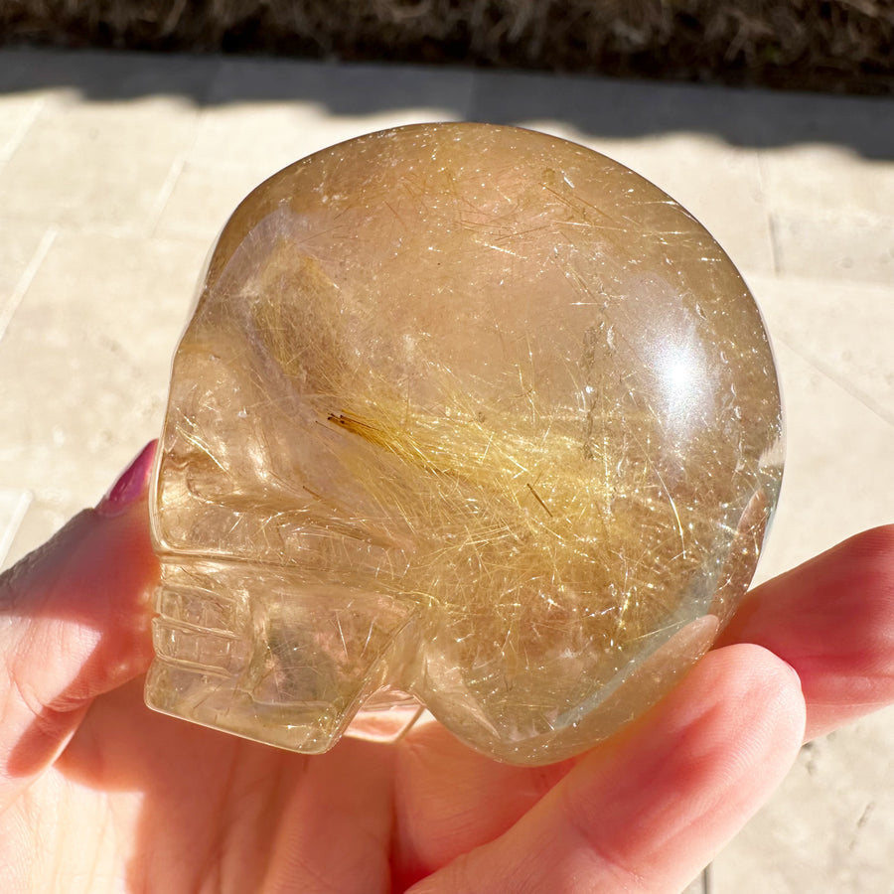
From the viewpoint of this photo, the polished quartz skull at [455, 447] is 15.4 cm away.
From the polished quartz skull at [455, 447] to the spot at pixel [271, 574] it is 2.3 cm.
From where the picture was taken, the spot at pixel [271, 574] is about 16.3 cm away.
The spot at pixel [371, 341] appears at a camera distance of 15.4 cm.
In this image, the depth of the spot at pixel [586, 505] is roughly 15.3 cm.
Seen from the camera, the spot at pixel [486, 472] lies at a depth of 15.4 cm.
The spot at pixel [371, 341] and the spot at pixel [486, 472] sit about 1.6 cm from each other.
